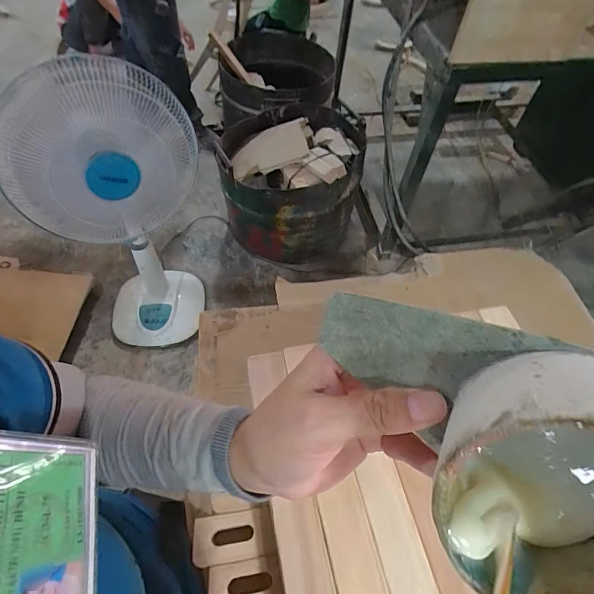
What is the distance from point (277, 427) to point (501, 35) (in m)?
1.16

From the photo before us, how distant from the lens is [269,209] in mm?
1465

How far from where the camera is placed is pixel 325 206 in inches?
56.63

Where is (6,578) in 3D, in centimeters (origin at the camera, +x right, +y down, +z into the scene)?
(-11.9, 11.5, 16.1)

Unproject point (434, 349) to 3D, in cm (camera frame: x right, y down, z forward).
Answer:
(5.9, 2.3, 16.9)

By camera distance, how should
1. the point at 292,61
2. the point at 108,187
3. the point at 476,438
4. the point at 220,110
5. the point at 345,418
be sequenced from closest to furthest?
the point at 476,438
the point at 345,418
the point at 108,187
the point at 292,61
the point at 220,110

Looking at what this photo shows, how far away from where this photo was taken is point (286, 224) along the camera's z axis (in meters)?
1.49

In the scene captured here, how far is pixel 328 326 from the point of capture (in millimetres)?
188

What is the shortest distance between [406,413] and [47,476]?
0.581 ft

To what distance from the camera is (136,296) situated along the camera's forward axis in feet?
5.03

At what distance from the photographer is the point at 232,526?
319 mm

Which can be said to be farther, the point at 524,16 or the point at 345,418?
the point at 524,16

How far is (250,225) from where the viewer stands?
1604mm

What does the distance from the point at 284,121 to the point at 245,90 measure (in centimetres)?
22.1

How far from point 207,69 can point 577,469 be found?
8.258 feet

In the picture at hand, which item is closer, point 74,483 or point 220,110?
point 74,483

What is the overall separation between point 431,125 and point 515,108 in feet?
4.81

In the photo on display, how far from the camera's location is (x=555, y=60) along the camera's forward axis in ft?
3.36

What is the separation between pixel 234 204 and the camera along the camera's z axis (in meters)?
1.55

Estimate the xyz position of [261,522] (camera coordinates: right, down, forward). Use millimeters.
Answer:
(-29, 184, 320)

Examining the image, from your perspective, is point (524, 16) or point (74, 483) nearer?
point (74, 483)

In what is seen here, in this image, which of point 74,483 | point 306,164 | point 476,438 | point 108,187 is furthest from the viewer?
point 306,164
